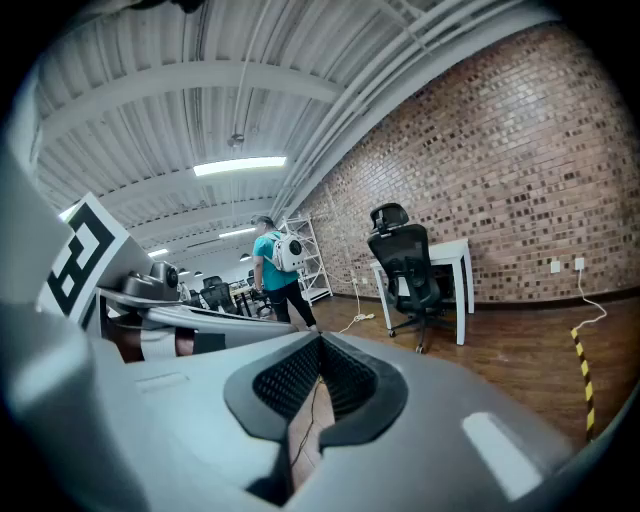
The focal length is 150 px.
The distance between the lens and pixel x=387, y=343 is 1.28m.
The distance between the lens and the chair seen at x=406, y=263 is 1.09m.
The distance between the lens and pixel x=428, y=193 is 1.30m.
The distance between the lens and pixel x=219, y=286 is 2.25m.
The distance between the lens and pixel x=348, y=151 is 1.97m.
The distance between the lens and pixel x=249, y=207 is 3.73m.
